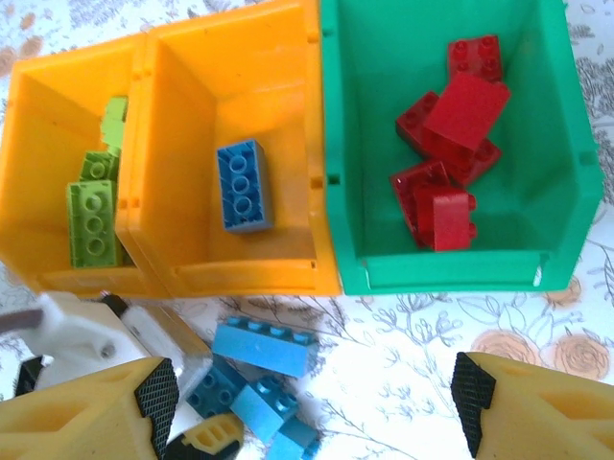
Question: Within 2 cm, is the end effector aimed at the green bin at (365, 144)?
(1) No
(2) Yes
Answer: 1

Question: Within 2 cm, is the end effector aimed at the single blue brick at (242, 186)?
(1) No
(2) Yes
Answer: 1

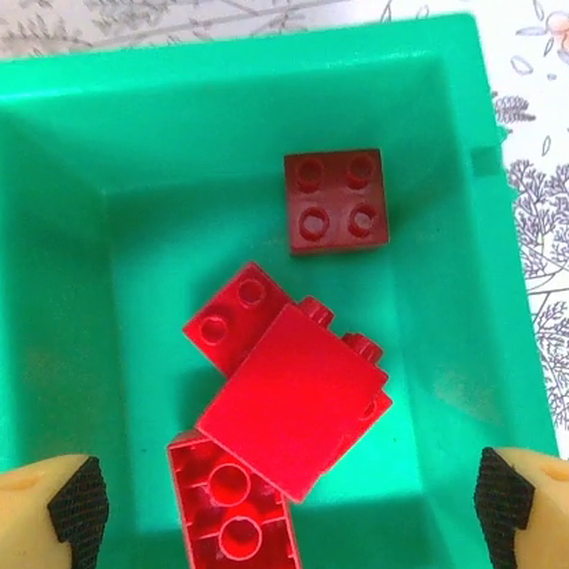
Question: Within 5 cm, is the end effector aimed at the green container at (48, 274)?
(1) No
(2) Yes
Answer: 1

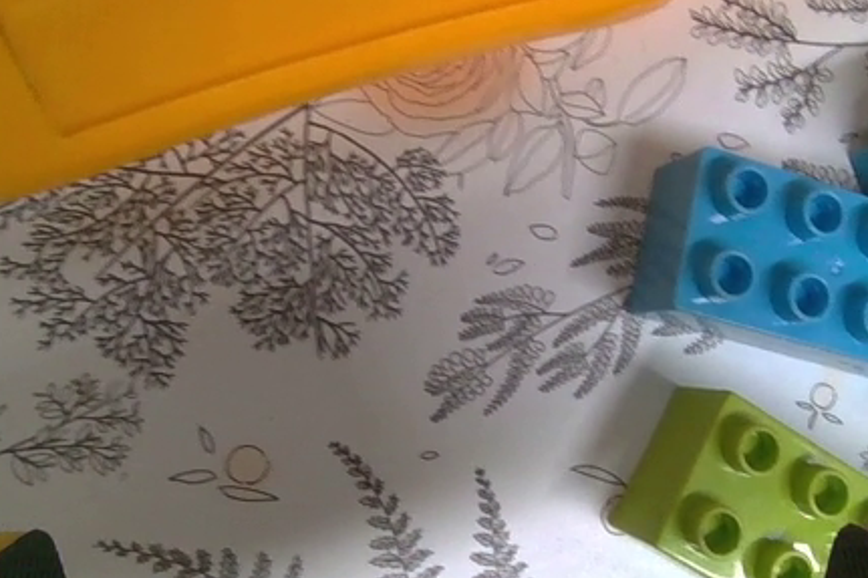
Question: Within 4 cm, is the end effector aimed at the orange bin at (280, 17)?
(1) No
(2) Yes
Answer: 1

